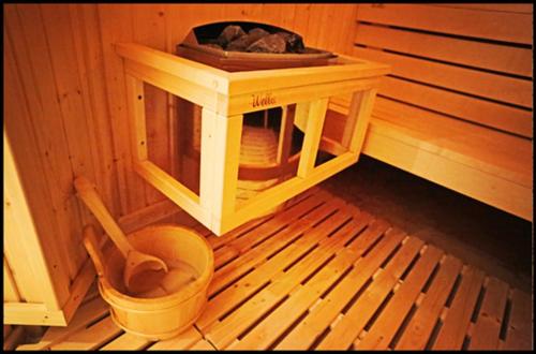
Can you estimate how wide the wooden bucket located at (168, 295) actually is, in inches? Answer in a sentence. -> The physical width of the wooden bucket located at (168, 295) comes out to 11.3 in.
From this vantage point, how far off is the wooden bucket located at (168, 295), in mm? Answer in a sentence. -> In this image, the depth of the wooden bucket located at (168, 295) is roughly 1005 mm.
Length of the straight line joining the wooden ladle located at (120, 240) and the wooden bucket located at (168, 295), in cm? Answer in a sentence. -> The distance from the wooden ladle located at (120, 240) to the wooden bucket located at (168, 295) is 19.2 cm.
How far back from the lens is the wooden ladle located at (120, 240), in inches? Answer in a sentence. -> From the lens, the wooden ladle located at (120, 240) is about 40.2 in away.
